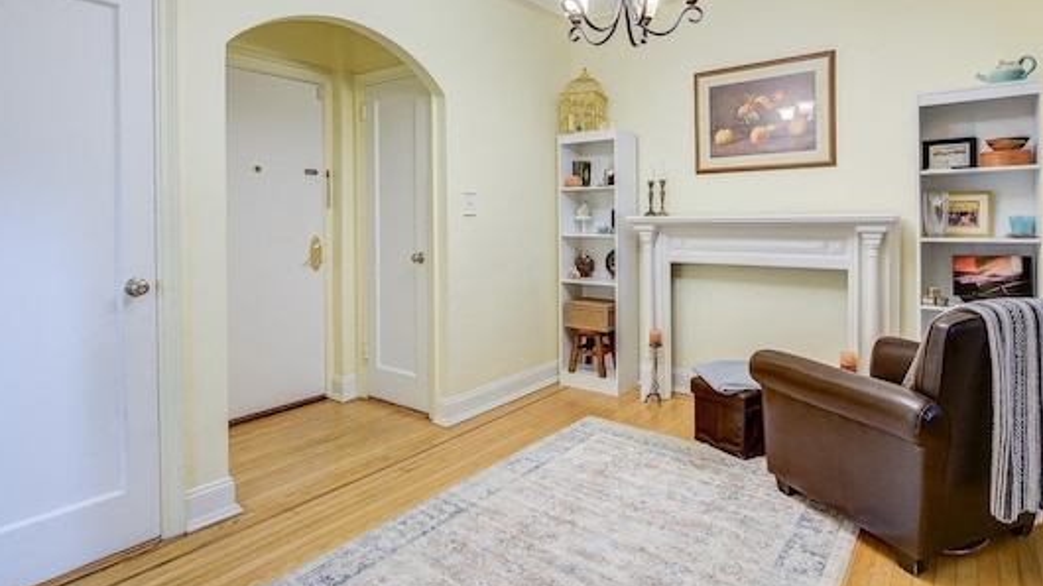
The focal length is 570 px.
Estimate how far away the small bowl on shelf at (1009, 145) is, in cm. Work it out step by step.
Edges: (983, 143), (1029, 141)
Actual size: about 21.7 cm
Size in the image = sqrt((1029 - 983)^2 + (143 - 141)^2) = 46 px
Distance = focal length * actual size / size in the image = 570 * 21.7 / 46 = 268.9 cm
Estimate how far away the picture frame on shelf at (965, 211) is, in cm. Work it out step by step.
Edges: (945, 214), (991, 214)
Actual size: about 23.4 cm
Size in the image = 991 - 945 = 46 px
Distance = focal length * actual size / size in the image = 570 * 23.4 / 46 = 290.0 cm
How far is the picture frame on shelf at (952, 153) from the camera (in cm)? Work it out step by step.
Edges: (921, 156), (976, 152)
Actual size: about 27.9 cm
Size in the image = sqrt((976 - 921)^2 + (156 - 152)^2) = 55 px
Distance = focal length * actual size / size in the image = 570 * 27.9 / 55 = 289.1 cm
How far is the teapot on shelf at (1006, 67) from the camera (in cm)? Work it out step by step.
Edges: (975, 78), (1037, 63)
Actual size: about 30.6 cm
Size in the image = sqrt((1037 - 975)^2 + (78 - 63)^2) = 64 px
Distance = focal length * actual size / size in the image = 570 * 30.6 / 64 = 272.5 cm
